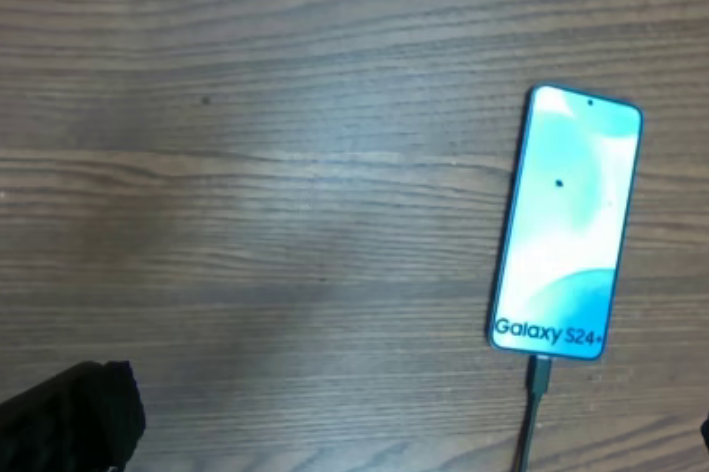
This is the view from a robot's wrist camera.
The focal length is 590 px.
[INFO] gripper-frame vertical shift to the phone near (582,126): 4.6 centimetres down
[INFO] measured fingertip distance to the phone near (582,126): 28.3 centimetres
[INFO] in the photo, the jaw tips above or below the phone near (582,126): below
